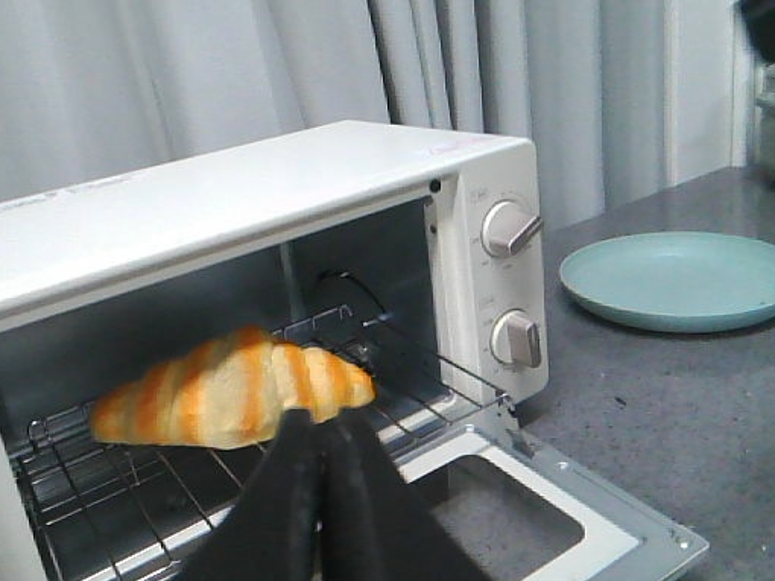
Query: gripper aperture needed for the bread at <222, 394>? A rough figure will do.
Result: 60 millimetres
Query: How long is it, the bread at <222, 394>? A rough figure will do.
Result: 144 millimetres
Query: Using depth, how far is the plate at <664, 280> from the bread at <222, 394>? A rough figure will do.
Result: 477 millimetres
